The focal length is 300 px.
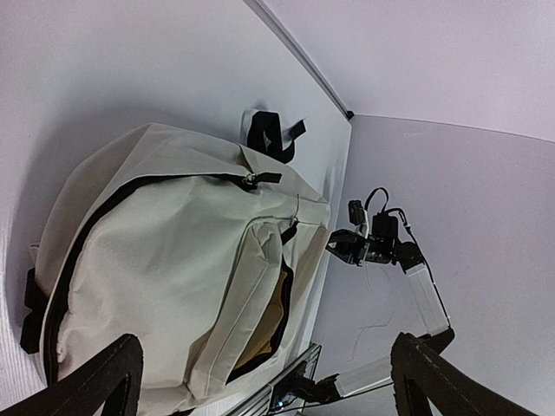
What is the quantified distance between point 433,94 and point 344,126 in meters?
0.27

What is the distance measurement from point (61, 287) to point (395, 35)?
56.3 cm

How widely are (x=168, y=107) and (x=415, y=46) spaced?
44.2 centimetres

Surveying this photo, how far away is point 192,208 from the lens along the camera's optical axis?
8.91 inches

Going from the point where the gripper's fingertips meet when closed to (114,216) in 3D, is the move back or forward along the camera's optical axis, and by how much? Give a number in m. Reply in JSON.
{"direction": "forward", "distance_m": 0.064}

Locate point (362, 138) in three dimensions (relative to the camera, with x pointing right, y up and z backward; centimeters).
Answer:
(28.6, 19.9, -86.8)

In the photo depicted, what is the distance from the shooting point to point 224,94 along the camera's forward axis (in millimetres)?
353

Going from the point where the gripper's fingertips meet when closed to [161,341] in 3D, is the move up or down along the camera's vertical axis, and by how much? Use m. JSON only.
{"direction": "down", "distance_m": 0.072}

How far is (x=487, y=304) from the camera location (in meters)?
0.64

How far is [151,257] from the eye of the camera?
19.2cm

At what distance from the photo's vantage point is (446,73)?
494 mm

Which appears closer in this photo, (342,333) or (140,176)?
(140,176)

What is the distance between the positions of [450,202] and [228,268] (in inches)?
28.34

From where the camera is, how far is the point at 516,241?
623 mm

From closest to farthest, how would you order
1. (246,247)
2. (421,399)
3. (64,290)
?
1. (421,399)
2. (64,290)
3. (246,247)

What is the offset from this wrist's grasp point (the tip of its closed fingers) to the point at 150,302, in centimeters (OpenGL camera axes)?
(-9.0, -2.3, -10.7)

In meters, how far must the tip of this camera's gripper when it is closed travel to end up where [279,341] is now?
0.21

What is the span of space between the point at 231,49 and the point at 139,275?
0.30 metres

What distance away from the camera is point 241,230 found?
265 millimetres

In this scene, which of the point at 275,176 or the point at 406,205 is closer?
the point at 275,176

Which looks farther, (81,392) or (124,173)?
(124,173)

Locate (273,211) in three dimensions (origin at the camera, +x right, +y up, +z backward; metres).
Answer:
(0.003, -0.009, -0.304)

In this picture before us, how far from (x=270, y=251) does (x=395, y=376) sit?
0.667 feet

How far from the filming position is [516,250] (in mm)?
620

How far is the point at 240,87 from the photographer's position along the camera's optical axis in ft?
1.24

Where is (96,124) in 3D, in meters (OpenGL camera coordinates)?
(-0.148, 0.067, -0.217)

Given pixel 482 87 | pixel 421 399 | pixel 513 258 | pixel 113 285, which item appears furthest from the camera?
pixel 513 258
